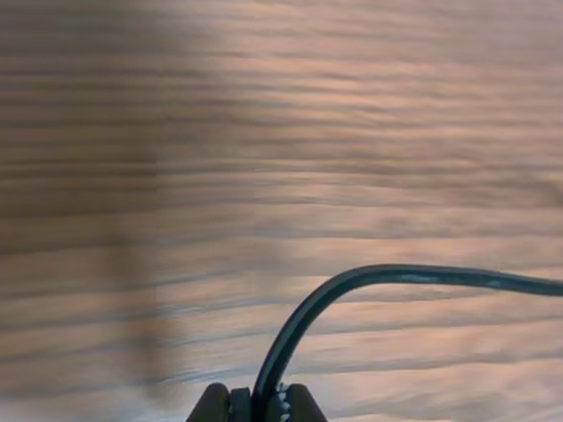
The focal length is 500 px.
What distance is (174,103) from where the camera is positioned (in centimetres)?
15.6

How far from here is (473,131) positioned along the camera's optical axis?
195mm

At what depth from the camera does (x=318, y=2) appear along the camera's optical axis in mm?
177

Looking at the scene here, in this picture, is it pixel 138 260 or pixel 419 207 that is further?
pixel 419 207

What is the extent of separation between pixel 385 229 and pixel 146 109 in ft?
0.296

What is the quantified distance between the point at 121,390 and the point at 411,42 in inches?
6.14

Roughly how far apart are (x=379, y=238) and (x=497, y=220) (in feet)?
0.172

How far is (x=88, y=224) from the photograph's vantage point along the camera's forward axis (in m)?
0.144

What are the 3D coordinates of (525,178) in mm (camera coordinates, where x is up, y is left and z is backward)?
(12, -96, -202)

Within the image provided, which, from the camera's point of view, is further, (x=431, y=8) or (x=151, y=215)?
(x=431, y=8)

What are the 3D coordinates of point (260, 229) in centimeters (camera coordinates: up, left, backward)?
(-0.6, 0.7, -16.2)

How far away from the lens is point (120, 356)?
5.65 inches

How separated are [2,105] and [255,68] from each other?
0.078 meters

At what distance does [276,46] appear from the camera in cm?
17.0

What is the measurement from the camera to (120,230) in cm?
14.7

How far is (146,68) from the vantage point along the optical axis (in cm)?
15.4

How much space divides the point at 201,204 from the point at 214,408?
0.086 m

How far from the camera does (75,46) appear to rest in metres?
0.147

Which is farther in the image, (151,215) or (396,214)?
(396,214)

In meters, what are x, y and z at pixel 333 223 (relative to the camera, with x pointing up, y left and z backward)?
(-0.004, -0.018, -0.171)

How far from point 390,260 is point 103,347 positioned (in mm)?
100
